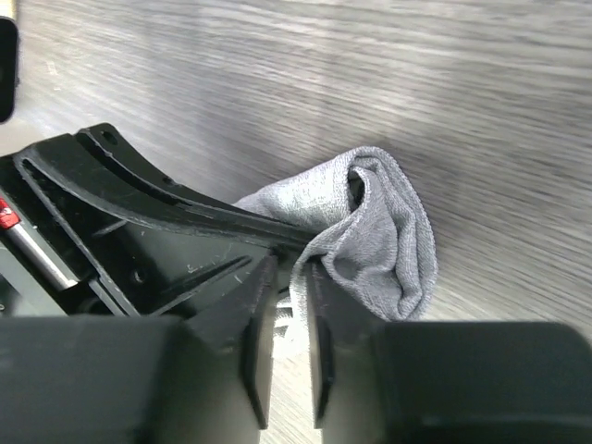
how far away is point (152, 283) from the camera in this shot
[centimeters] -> 15.4 centimeters
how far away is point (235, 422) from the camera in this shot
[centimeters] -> 7.6 centimeters
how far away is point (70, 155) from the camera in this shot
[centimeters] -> 13.5 centimeters
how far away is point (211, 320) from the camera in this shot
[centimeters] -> 8.0 centimeters
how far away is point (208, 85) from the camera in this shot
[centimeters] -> 18.8 centimeters
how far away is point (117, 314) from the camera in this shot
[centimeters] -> 14.4 centimeters
